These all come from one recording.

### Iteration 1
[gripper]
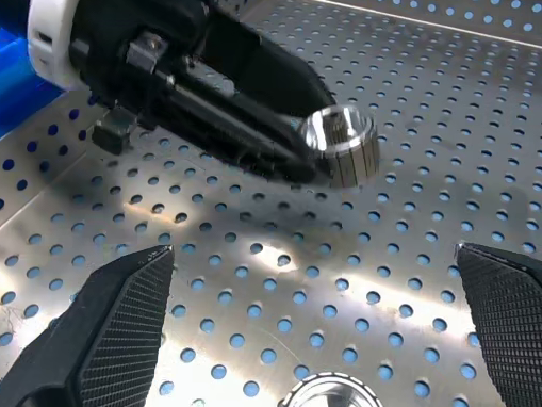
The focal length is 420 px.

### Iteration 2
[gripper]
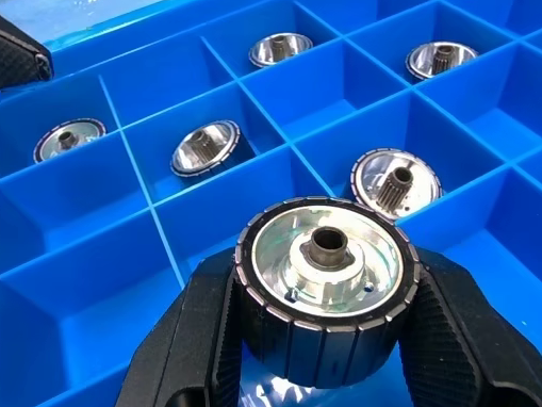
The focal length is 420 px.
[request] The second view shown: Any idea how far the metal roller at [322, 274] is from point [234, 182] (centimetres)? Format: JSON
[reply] {"value_cm": 8.6}

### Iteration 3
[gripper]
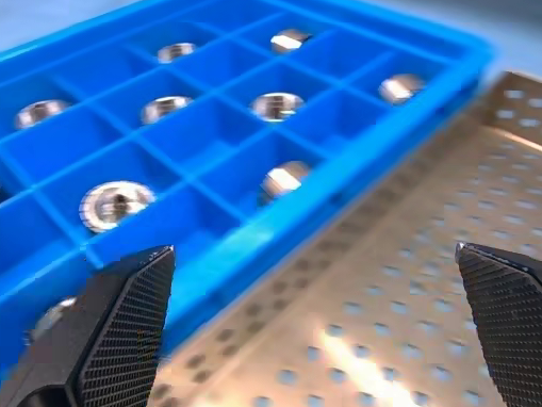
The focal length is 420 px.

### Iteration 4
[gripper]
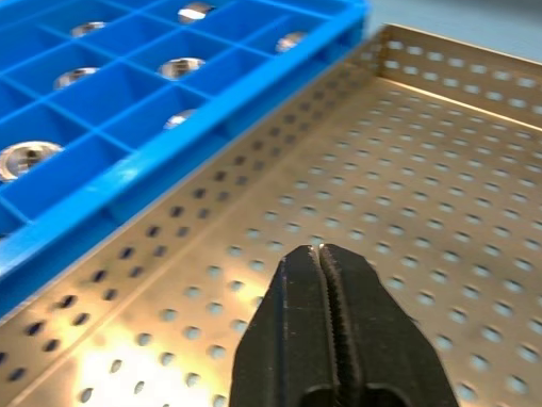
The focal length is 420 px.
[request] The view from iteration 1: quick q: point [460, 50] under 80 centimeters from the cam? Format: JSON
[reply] {"value": true}
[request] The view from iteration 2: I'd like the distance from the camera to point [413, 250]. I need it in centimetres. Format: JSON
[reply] {"value_cm": 8.5}
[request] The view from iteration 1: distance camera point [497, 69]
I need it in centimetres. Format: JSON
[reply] {"value_cm": 33.9}
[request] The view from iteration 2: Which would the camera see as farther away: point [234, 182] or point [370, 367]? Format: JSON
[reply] {"value": "point [234, 182]"}
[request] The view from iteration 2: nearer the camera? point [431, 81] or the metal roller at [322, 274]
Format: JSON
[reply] {"value": "metal roller at [322, 274]"}
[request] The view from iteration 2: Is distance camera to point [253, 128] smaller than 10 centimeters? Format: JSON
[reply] {"value": false}
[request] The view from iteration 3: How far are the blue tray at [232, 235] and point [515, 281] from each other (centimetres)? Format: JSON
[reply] {"value_cm": 10.7}
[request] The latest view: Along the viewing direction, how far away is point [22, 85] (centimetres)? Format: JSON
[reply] {"value_cm": 28.4}
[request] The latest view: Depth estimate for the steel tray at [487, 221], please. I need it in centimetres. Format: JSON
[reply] {"value_cm": 23.9}
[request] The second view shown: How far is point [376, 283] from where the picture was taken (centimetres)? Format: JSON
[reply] {"value_cm": 8.1}
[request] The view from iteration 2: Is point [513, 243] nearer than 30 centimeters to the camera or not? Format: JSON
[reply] {"value": true}
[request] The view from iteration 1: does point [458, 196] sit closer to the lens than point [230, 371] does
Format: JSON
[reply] {"value": false}
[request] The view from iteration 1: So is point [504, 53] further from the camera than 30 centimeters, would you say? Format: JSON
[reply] {"value": true}
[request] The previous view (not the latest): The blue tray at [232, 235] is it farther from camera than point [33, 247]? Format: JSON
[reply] {"value": false}
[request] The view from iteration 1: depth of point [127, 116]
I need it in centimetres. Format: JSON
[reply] {"value_cm": 17.4}
